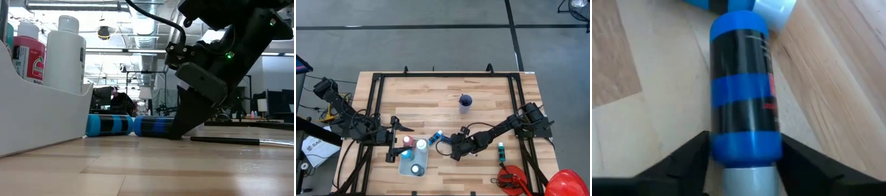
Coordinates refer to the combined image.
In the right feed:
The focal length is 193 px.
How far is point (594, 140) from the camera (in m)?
0.101
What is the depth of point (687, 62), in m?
0.114
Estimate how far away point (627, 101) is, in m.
0.107
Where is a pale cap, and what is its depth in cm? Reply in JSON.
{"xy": [748, 186], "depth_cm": 7.3}
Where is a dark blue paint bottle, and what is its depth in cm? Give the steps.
Pixel: (745, 97)
Endpoints: (712, 112), (776, 111)
Size in pixels = sqrt((776 - 712)**2 + (112 - 111)**2) = 64 px
Real size ~ 2.8 cm
Distance = focal length * real size / size in pixels = 193 * 2.8 / 64 = 8.4 cm
